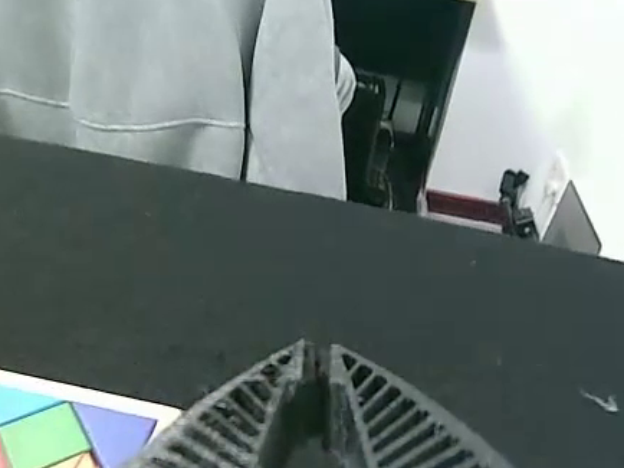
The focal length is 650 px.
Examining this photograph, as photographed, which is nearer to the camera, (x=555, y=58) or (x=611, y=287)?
(x=611, y=287)

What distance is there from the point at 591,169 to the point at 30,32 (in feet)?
3.870

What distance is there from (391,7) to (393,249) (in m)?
1.716

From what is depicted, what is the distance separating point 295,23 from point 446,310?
43.9 cm

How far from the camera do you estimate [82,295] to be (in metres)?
0.408

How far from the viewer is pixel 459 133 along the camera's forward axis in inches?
86.66

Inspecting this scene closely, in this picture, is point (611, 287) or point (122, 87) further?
point (122, 87)

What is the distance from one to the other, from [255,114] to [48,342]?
0.448 metres

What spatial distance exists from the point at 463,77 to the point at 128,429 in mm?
1982

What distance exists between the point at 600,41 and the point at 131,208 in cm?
130.6

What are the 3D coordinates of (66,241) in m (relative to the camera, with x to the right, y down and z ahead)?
(-0.163, 0.005, 0.449)

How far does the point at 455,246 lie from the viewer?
480 millimetres

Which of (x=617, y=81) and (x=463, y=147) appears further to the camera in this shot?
(x=463, y=147)

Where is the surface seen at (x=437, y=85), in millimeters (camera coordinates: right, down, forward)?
(414, -488, 2133)

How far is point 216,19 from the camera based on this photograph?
2.319ft

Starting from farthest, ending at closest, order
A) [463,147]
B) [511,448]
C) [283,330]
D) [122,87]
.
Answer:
[463,147]
[122,87]
[283,330]
[511,448]

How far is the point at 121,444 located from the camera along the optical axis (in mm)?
326

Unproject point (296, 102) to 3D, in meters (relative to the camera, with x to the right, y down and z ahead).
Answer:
(-0.017, -0.153, 0.766)

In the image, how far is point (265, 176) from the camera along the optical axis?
798 millimetres

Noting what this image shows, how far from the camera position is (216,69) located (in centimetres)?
72.9

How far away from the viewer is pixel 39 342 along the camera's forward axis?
377 millimetres

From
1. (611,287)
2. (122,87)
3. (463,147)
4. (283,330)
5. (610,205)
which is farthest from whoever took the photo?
(463,147)

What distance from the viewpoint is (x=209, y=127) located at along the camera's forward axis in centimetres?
75.4
